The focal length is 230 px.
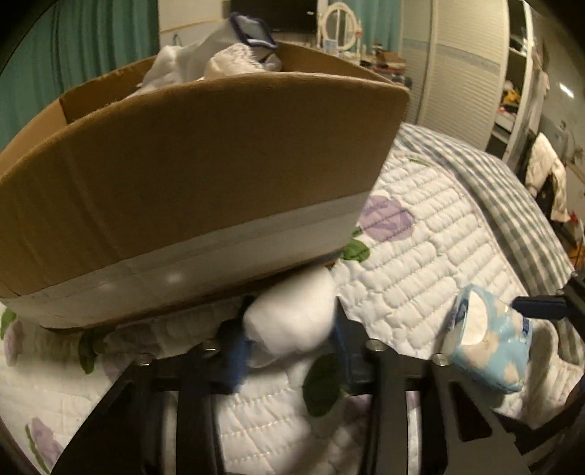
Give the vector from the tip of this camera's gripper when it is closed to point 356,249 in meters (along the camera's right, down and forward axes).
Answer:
(0.043, -0.032, 0.011)

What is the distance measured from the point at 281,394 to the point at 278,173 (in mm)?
97

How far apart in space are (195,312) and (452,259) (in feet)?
0.56

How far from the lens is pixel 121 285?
0.07 m

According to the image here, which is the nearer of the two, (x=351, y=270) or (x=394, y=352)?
(x=394, y=352)

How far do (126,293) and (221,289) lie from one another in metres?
0.04

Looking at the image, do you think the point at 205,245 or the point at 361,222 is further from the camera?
the point at 361,222

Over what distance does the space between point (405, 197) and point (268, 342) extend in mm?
149

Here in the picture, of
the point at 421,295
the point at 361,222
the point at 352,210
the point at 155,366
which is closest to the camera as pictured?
the point at 155,366

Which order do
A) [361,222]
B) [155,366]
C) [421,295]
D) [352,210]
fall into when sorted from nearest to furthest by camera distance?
[155,366] → [352,210] → [421,295] → [361,222]

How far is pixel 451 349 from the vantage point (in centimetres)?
8.9

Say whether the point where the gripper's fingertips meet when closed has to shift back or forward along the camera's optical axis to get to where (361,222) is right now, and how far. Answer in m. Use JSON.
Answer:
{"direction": "forward", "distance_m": 0.022}

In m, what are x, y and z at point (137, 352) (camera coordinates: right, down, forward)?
(-0.086, 0.060, 0.094)

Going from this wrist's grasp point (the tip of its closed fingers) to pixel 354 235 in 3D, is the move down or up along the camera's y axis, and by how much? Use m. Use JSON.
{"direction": "up", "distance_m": 0.042}

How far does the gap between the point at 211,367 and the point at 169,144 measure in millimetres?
71

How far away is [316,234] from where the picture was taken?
0.303 feet

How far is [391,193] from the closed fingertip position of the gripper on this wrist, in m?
0.12

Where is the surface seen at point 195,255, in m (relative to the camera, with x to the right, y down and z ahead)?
(-0.032, 0.003, 0.071)

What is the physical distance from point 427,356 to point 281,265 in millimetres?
97

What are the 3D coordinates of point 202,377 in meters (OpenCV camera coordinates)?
(-0.029, 0.044, 0.061)

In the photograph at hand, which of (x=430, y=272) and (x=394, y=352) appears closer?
(x=394, y=352)

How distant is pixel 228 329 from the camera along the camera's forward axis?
0.09 m

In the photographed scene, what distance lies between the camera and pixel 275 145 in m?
0.05

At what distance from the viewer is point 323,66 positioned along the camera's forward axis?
3.51 inches

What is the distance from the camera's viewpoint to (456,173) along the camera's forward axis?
176 mm

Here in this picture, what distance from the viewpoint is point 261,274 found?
10.2 cm

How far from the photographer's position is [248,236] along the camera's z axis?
2.94 inches
